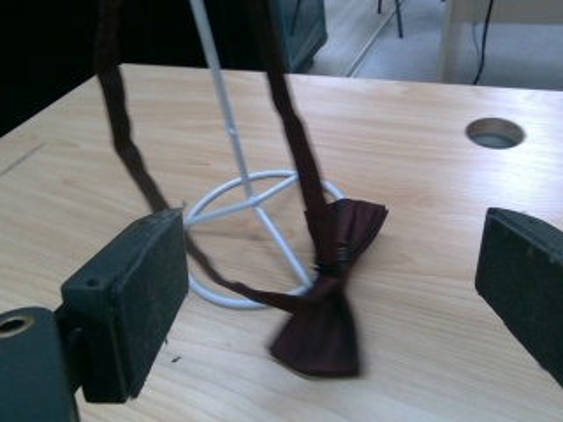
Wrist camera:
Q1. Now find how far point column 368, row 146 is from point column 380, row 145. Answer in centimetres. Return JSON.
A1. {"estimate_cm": 1.1}

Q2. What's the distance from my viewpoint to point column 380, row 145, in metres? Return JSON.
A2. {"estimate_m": 0.340}

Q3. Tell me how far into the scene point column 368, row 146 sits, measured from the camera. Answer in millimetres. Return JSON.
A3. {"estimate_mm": 342}

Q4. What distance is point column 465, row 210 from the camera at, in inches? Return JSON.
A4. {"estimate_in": 10.7}

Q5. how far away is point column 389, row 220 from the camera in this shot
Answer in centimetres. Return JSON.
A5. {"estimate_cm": 27.8}

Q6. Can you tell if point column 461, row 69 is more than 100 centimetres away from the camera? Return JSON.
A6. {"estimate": true}

